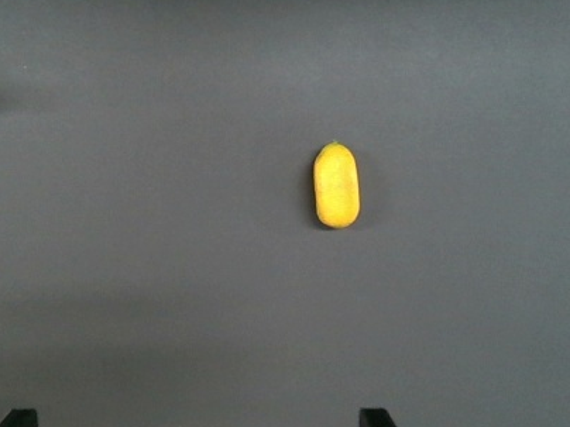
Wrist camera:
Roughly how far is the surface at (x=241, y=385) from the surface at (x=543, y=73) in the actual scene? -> About 47.2 cm.
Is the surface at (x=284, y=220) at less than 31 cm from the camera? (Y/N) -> N.
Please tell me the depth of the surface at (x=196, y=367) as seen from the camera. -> About 62.4 cm.
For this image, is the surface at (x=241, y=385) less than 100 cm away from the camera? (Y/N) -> Y.
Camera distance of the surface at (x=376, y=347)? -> About 63.3 cm.
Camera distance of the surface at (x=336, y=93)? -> About 58.8 cm.
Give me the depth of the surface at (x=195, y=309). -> About 61.3 cm.
